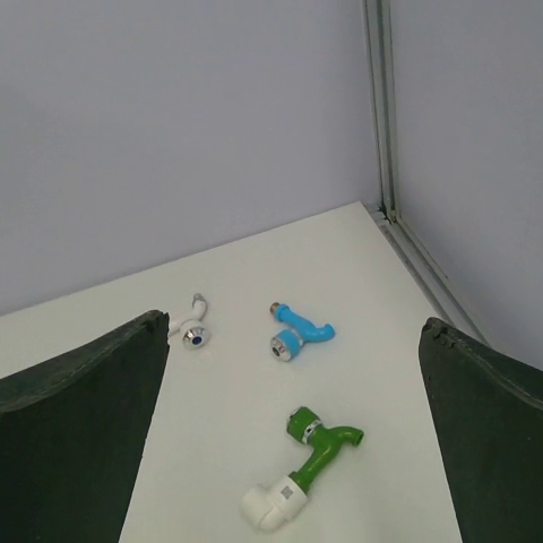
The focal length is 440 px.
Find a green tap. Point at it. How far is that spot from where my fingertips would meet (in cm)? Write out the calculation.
Where the fingertips would meet: at (291, 324), depth ≈ 14.9 cm
Green tap: at (306, 429), depth ≈ 50.9 cm
Ahead = object depth - fingertip depth = 50.9 - 14.9 = 36.0 cm
Right of the fingertips ≈ 1.0 cm
Down from the fingertips ≈ 16.4 cm
Total distance = sqrt(ahead^2 + right^2 + down^2) = sqrt(36.0^2 + 1.0^2 + 16.4^2) = 39.6 cm
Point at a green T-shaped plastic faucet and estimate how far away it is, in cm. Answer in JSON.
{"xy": [270, 506], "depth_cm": 46.1}
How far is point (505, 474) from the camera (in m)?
0.086
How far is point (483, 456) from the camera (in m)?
0.096
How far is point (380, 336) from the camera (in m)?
0.620
